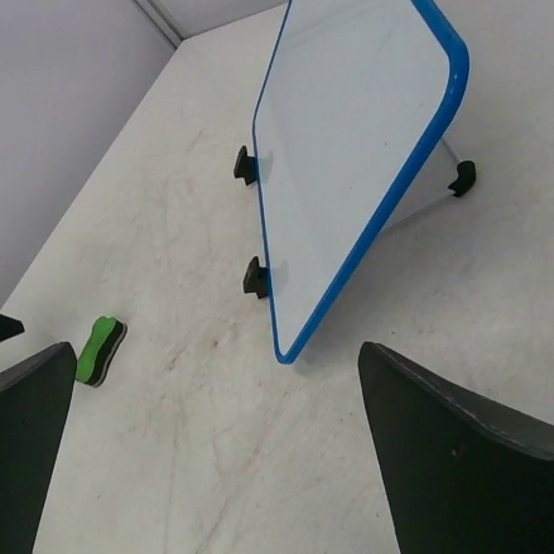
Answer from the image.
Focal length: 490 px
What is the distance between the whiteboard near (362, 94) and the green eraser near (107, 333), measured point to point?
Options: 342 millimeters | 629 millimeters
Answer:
342 millimeters
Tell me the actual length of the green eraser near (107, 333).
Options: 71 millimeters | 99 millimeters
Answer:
71 millimeters
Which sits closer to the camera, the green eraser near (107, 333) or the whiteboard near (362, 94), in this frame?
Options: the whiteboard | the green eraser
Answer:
the whiteboard
